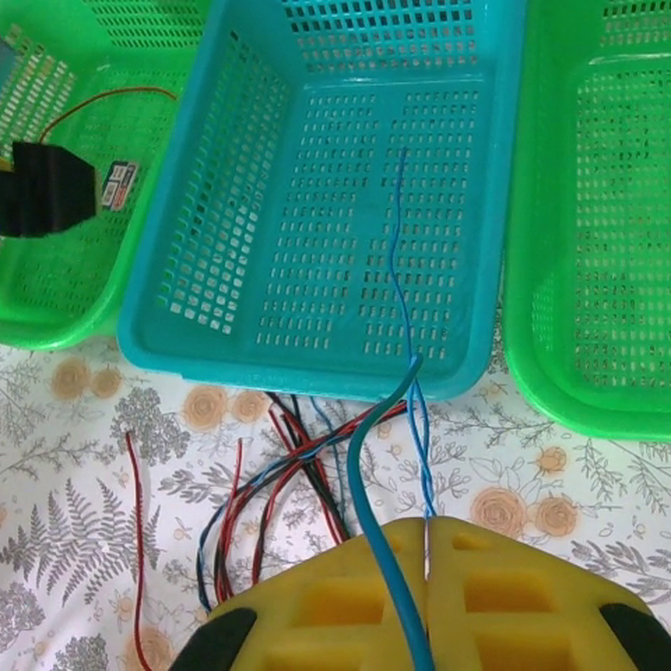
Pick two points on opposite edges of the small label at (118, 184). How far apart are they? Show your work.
Actual size ~ 5.3 cm
Opposite edges: (109, 210), (126, 163)
Apparent size = sqrt((126 - 109)**2 + (210 - 163)**2) = 50 px
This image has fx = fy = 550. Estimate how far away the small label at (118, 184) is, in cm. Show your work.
Depth = focal length * actual size / apparent size = 550 * 5.3 / 50 = 58.3 cm
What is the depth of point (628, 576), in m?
0.366
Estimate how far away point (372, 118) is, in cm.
51.1
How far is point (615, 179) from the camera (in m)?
0.445
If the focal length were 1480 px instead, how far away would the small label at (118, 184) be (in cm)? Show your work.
Depth = focal length * actual size / apparent size = 1480 * 5.3 / 50 = 156.9 cm
